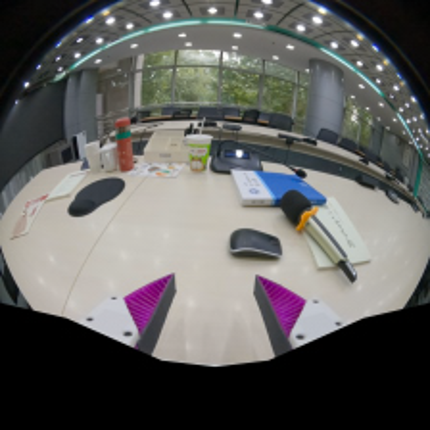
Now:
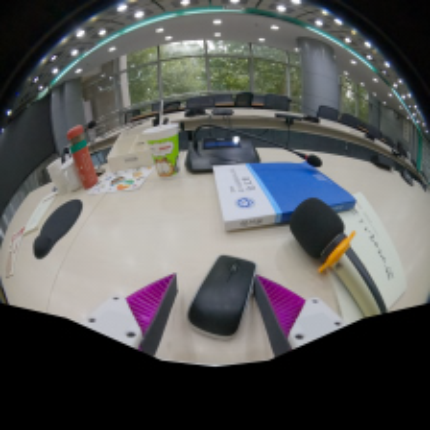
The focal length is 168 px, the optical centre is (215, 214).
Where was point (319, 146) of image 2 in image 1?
[315, 166]
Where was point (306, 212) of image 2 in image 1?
[289, 195]
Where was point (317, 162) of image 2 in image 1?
[303, 174]
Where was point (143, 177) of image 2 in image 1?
[177, 169]
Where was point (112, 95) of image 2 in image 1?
[124, 92]
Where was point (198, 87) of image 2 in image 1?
[206, 96]
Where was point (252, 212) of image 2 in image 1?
[258, 196]
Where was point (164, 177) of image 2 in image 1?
[195, 172]
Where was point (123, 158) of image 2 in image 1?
[159, 153]
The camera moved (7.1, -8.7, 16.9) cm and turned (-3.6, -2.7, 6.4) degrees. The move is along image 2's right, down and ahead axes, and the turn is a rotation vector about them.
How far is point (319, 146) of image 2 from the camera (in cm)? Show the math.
In image 1: (315, 166)
Lens distortion: too large to triangulate
Depth by eye ≈ 172.0 cm
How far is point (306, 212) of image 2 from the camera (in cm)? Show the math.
In image 1: (289, 195)
Lens distortion: too large to triangulate
Depth by eye ≈ 19.9 cm
